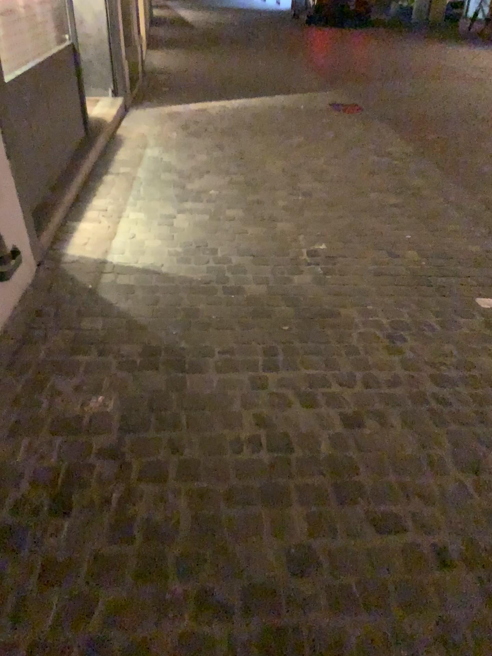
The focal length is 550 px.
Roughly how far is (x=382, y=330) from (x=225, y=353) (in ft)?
2.33

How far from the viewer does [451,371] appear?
2160 mm

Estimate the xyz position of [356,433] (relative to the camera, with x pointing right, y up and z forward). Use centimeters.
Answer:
(37, -37, 182)

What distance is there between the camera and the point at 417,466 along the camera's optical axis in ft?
5.62

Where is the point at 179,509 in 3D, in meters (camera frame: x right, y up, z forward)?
(-0.18, -0.53, 1.52)

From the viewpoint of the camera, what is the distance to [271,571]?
137 cm

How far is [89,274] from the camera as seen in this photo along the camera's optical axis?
2703 mm

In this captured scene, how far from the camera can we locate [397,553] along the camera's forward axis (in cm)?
144

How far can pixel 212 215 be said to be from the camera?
344cm

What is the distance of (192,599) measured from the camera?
130 cm

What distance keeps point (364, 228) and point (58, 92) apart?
2.28 m

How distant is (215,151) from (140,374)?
10.3 feet

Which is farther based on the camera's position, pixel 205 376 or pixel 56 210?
pixel 56 210

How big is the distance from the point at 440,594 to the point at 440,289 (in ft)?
5.61

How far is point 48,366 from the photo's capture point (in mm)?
2047

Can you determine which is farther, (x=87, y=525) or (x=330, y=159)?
(x=330, y=159)

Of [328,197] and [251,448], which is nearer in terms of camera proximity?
[251,448]

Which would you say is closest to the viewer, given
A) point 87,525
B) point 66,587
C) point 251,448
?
point 66,587

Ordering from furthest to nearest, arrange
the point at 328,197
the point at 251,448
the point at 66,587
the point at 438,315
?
the point at 328,197
the point at 438,315
the point at 251,448
the point at 66,587

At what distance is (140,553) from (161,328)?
42.4 inches

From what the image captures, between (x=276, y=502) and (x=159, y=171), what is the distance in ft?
10.3

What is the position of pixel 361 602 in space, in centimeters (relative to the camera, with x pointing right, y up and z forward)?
(28, -68, 132)

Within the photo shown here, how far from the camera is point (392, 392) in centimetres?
202
